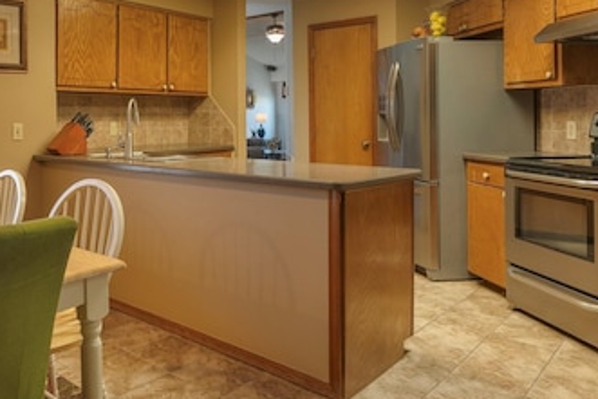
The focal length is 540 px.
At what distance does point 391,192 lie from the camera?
8.37ft

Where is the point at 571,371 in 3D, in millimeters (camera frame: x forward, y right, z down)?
(2800, 1154, 727)

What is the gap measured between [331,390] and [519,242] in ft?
5.39

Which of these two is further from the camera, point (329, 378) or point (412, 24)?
point (412, 24)

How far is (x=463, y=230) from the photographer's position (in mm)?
4122

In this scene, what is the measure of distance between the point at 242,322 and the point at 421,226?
1.90m

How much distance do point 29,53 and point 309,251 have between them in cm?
236

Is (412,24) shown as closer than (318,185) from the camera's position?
No

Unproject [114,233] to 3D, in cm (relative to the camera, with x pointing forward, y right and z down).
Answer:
(174, -61, 11)

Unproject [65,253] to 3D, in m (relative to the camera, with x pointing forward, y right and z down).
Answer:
(1.16, -0.52, 0.12)

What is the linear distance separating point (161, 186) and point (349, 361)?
1238mm

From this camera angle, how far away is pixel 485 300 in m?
3.72

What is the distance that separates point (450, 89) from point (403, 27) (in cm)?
107

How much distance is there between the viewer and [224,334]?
8.83 feet

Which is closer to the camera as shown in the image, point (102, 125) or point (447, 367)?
point (447, 367)

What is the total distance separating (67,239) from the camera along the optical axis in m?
1.15

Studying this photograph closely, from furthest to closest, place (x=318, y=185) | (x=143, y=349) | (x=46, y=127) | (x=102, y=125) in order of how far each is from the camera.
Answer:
1. (x=102, y=125)
2. (x=46, y=127)
3. (x=143, y=349)
4. (x=318, y=185)

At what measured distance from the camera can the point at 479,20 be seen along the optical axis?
4113 mm

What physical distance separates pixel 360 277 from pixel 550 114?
2403 millimetres

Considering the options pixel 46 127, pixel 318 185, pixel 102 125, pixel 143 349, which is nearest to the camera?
pixel 318 185

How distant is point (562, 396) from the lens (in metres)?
2.55

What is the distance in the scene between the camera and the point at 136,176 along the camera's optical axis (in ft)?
9.67

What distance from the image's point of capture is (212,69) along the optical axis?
4803mm
